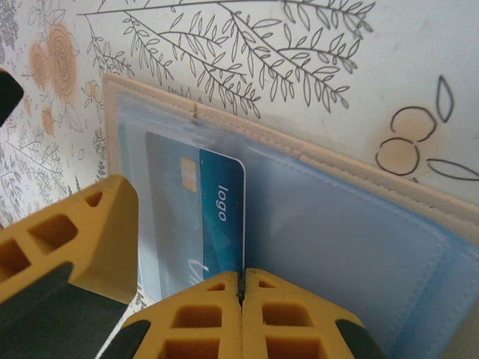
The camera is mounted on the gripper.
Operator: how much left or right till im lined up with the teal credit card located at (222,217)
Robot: left by 0.7 centimeters
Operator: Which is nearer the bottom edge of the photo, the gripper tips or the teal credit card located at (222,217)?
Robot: the gripper tips
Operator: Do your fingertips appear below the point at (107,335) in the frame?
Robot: no
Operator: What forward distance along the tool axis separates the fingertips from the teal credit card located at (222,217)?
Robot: 1.5 centimeters
